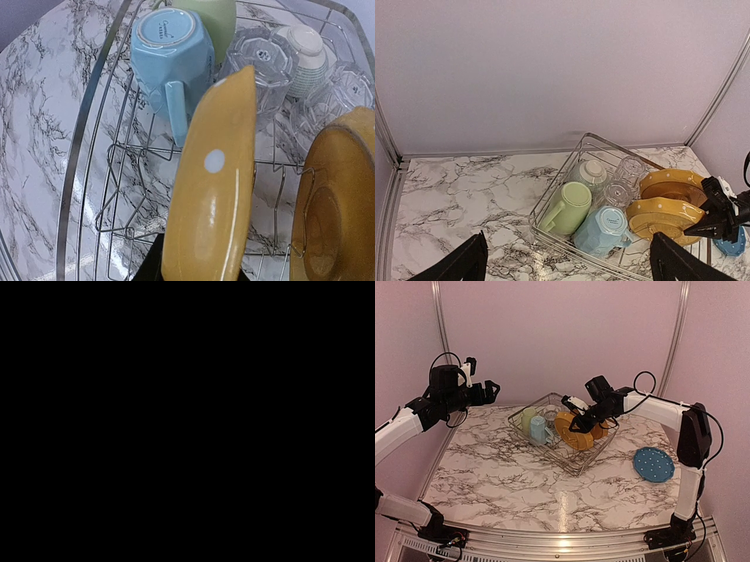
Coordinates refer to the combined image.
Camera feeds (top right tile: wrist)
Would lining up on the pale green bowl at 591,174 mean heading right?
yes
Robot self-check: advance 10 cm in gripper direction; still short of the mug at 603,230?
yes
Does the mug at 603,230 lie on the left-hand or right-hand side of the gripper?
To center on the mug at 603,230, the arm must translate right.
